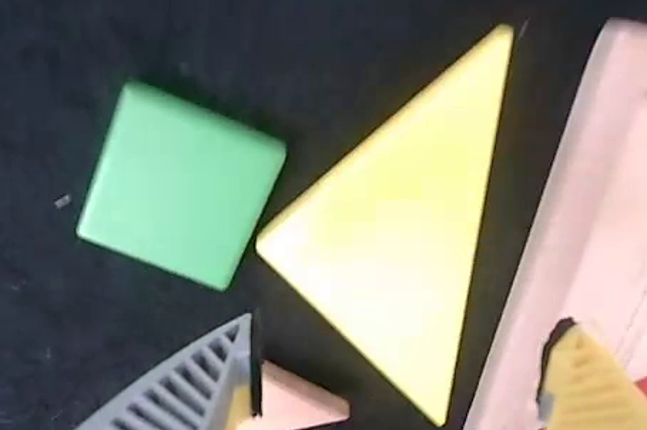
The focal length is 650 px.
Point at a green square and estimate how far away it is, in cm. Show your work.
Pixel: (180, 184)
Endpoints: (100, 155), (257, 218)
Span in pixels = √((257 − 100)² + (218 − 155)²) = 169 px
Physical span ≈ 3.5 cm
Depth = focal length × physical span / span in pixels = 650 × 3.5 / 169 = 13.5 cm
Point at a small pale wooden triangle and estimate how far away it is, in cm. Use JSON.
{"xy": [294, 405], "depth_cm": 16.3}
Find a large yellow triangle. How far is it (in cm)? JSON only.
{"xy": [401, 266], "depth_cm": 14.9}
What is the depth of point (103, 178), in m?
0.135
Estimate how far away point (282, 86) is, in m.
0.131
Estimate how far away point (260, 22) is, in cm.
12.5
